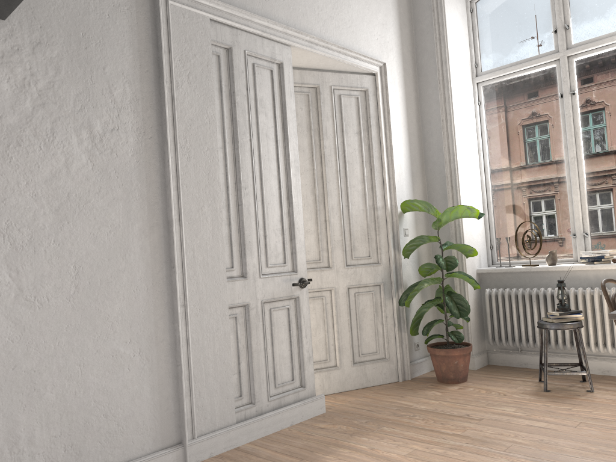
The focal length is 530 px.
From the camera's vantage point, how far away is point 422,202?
15.8ft

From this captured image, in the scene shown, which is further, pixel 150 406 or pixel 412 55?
pixel 412 55

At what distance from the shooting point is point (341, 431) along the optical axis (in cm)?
358

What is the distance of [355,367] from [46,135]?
3.08 m

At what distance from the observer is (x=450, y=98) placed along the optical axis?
17.0 feet

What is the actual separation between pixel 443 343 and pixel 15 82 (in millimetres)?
3927

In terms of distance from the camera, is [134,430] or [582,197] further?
[582,197]

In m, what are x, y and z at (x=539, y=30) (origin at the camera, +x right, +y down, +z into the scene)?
(2.21, -1.96, 5.09)

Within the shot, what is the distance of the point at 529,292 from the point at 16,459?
4.12 meters

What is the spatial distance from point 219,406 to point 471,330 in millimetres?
2732

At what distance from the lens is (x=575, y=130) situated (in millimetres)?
4864

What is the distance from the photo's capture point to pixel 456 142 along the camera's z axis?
5.16m

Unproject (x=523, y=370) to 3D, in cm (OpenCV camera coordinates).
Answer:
(198, 124, 491)

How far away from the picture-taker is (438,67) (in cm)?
523

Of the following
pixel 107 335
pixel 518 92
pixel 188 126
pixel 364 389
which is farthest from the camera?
pixel 518 92

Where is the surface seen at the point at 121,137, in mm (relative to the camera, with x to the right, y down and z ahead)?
(-1058, -558, 3033)

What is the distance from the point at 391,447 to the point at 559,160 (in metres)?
3.24

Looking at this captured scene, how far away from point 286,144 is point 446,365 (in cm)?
232

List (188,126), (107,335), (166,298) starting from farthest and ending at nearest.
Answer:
(188,126), (166,298), (107,335)

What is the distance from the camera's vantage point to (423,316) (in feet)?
15.7

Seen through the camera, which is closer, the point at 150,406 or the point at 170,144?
the point at 150,406

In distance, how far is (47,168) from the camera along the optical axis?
2725mm

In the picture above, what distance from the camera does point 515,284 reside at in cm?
506
